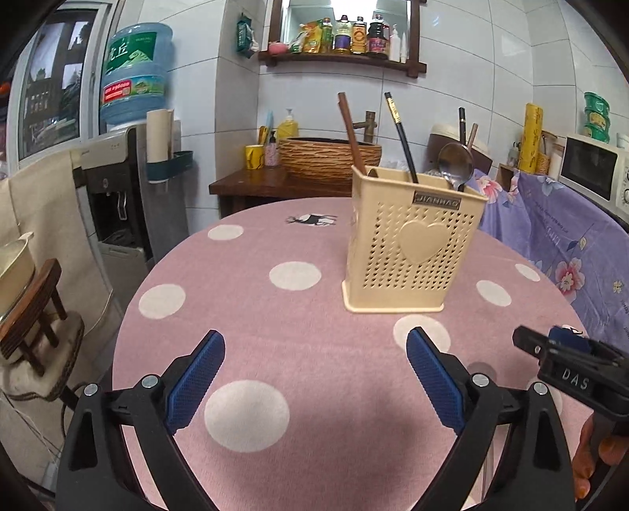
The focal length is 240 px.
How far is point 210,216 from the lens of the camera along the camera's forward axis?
2.950 ft

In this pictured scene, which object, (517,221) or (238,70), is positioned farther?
(238,70)

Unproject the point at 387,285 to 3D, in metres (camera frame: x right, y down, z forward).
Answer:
(0.081, 0.033, 0.259)

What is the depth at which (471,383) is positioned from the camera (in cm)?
6.2

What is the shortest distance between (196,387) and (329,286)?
0.816 feet

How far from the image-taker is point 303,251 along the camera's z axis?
0.39 metres

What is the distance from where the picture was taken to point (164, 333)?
0.726 ft

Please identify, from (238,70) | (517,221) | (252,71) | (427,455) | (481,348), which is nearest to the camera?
(427,455)

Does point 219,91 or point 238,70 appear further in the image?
point 238,70

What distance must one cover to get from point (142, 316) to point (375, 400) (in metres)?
0.28

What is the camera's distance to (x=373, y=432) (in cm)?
15.0

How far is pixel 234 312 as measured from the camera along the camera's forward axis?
0.26 meters

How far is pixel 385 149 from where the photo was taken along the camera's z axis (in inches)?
41.22

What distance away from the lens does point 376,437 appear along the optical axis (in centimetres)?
14.6

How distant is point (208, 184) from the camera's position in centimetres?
83.4

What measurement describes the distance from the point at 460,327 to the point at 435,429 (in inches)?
5.68

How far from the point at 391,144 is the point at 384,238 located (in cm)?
100.3

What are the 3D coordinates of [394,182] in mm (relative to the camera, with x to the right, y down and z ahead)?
(68, -63, 193)

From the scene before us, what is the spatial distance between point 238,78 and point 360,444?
3.714 ft

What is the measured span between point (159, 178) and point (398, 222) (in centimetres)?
71.7

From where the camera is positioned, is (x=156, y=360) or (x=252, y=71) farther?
(x=252, y=71)

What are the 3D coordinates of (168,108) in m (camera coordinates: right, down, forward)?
(-0.565, -0.577, 0.687)

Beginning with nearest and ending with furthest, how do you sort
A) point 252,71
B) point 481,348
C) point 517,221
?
point 481,348 → point 517,221 → point 252,71
